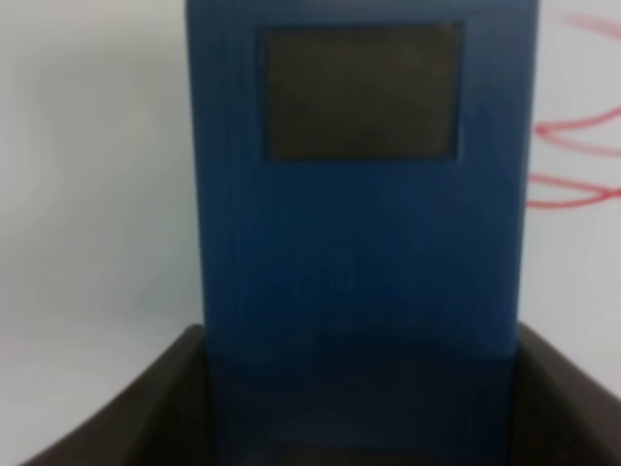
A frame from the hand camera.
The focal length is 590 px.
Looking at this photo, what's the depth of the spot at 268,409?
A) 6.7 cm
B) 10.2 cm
B)
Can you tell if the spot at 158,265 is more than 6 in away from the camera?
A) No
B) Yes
B)
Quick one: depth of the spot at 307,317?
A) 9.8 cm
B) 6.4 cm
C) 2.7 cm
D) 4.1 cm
A)
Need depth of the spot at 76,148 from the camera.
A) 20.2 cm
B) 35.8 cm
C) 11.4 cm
A)
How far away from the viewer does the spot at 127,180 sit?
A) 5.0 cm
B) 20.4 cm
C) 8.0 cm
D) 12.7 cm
B)
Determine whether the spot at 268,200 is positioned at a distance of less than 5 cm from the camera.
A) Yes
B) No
B)
